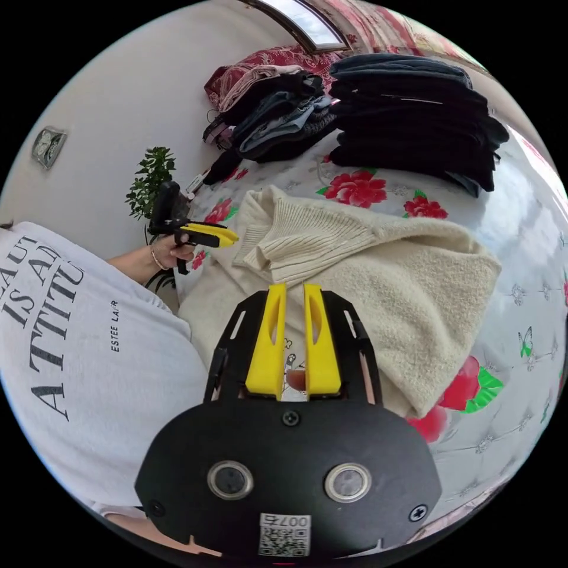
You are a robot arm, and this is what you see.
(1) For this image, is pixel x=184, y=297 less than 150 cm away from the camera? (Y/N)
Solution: Y
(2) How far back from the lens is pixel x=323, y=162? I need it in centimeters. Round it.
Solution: approx. 48 cm
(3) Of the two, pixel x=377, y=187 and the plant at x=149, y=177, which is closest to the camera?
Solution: pixel x=377, y=187
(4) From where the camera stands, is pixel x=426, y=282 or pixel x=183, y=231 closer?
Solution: pixel x=426, y=282
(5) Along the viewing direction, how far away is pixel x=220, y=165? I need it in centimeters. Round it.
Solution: approx. 96 cm
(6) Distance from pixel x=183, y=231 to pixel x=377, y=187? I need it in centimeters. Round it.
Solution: approx. 46 cm
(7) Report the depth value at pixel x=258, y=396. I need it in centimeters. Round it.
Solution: approx. 6 cm
